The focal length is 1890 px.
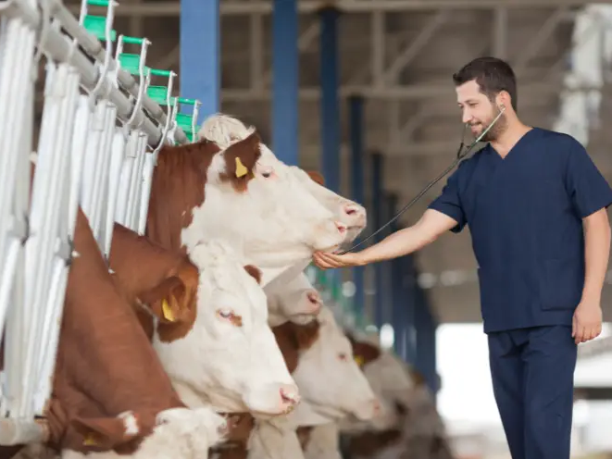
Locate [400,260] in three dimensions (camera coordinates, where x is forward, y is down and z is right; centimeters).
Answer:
(3820, 63, 191)

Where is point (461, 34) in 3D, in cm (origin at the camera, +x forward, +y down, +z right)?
(2676, -276, 220)

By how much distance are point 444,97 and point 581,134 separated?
186 inches

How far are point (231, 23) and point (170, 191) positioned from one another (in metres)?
18.8

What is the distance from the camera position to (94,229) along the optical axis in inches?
233

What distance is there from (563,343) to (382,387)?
37.3 feet

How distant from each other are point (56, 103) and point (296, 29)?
9.15 meters

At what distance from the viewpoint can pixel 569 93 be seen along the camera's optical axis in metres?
30.6

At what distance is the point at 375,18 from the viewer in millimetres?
24210

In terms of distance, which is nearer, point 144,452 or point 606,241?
point 144,452

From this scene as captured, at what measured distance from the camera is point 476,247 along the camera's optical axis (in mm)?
6805

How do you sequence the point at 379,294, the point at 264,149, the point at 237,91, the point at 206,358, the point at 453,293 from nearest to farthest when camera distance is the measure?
the point at 206,358
the point at 264,149
the point at 237,91
the point at 379,294
the point at 453,293

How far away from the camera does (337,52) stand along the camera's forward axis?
20.7m

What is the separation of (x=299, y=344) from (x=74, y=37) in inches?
194

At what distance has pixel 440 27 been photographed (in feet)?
86.0

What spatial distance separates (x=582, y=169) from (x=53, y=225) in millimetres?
2122

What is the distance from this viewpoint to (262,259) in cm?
682

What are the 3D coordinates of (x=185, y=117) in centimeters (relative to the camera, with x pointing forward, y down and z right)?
(836, -49, -53)

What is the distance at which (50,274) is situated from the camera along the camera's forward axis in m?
5.16

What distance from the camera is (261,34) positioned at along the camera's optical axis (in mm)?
23722

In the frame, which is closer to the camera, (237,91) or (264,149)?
(264,149)

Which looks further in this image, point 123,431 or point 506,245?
point 506,245

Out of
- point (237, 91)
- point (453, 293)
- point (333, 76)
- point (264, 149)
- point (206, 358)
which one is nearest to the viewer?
point (206, 358)
